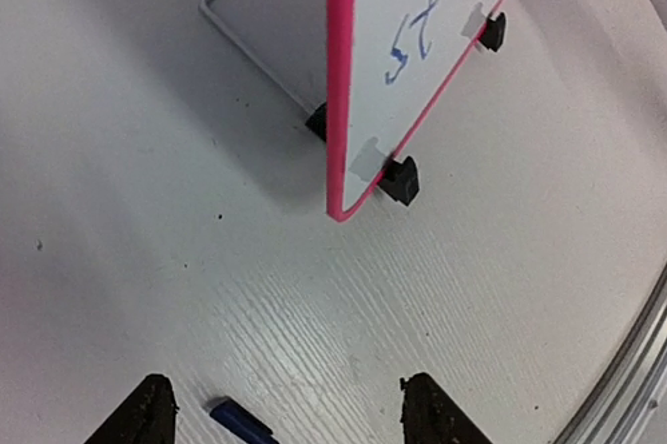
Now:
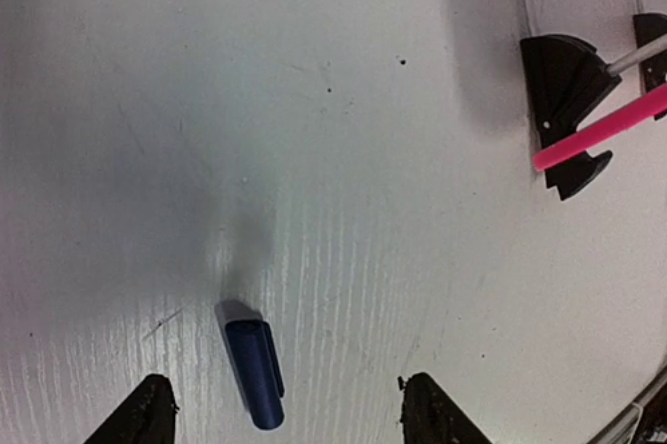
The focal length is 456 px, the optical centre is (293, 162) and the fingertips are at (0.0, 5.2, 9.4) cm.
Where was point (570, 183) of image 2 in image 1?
[404, 191]
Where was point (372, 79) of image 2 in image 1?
[207, 241]
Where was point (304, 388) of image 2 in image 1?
[286, 424]
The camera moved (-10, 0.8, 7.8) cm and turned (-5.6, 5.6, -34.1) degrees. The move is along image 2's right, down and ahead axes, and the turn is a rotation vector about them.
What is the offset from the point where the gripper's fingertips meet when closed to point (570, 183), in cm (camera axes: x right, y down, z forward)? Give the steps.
In image 1: (404, 191)
Lens distortion: too large to triangulate
Depth ≈ 17.8 cm
Right of the camera ≈ 12.4 cm
Down from the camera ≈ 0.9 cm
Offset = (right, down, depth) − fingertips = (12.4, 0.9, 17.8) − (0.0, 5.2, 9.4) = (12.4, -4.3, 8.4) cm
Between the fingers? no
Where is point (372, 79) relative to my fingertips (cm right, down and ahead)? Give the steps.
In image 1: (207, 241)
Lens distortion: small
Without the rotation = (207, 241) rotated by (5.6, -5.6, 34.1) degrees = (146, 124)
Parallax in x = 146 − 372 = -226 px
Pixels from centre = 146 − 293 = -147 px
Depth = (focal length × move right − pixels from centre × move ahead) ÷ parallax = (456 × (-10) − (-147) × 7.8) ÷ (-226) = (-4560 − (-1146.6)) ÷ (-226) = -3413.4 ÷ (-226) = 15.1 cm
Right of the camera = (x − centre x) × depth ÷ focal length = (372 − 293) × 15.1 ÷ 456 = 2.6 cm
Down from the camera = (y − centre y) × depth ÷ focal length = (79 − 162) × 15.1 ÷ 456 = -2.7 cm
Offset = (right, down, depth) − fingertips = (2.6, -2.7, 15.1) − (0.0, 5.2, 9.4) = (2.6, -7.9, 5.7) cm
Between the fingers? no
